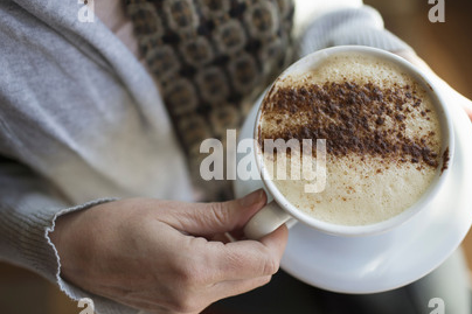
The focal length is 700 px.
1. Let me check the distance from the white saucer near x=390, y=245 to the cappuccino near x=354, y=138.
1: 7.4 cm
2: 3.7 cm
1
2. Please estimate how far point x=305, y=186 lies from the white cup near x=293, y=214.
1.9 cm
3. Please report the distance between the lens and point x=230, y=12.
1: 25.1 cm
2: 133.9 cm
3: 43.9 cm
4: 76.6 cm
3
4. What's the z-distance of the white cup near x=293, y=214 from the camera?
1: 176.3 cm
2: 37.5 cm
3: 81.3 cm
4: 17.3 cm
2
